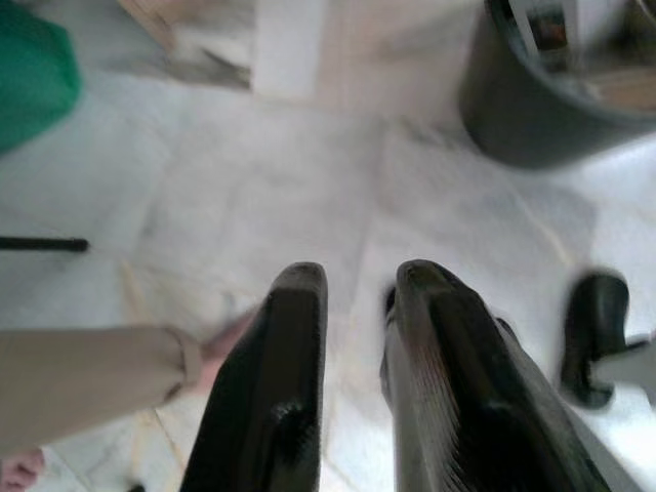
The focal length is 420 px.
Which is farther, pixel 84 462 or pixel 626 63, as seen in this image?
pixel 84 462

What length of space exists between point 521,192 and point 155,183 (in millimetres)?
602

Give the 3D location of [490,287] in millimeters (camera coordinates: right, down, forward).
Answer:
(228, 61, 601)

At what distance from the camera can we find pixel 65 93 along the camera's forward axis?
831 mm

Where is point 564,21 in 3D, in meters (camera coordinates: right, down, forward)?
(0.269, -0.261, 0.481)

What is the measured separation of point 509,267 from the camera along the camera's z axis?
0.601 meters

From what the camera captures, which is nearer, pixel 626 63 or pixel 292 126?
pixel 626 63

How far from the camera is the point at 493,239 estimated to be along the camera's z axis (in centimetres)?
60.9

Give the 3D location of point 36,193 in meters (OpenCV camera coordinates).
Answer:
(-0.605, -0.107, 0.842)

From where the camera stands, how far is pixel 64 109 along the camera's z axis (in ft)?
2.754

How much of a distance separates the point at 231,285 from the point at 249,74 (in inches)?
14.04

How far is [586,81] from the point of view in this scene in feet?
1.533

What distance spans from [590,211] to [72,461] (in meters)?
0.899

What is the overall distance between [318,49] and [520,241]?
0.444m

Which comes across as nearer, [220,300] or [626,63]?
[626,63]

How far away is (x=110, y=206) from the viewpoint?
0.767 metres

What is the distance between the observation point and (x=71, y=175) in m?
0.822

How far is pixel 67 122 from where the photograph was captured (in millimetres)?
842

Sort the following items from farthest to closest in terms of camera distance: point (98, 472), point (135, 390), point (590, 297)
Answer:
point (98, 472), point (590, 297), point (135, 390)

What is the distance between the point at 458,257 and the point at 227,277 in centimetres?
35.9

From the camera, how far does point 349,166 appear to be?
2.152ft

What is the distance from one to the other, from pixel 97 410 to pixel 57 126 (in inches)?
27.69

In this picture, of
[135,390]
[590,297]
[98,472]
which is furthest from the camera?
[98,472]
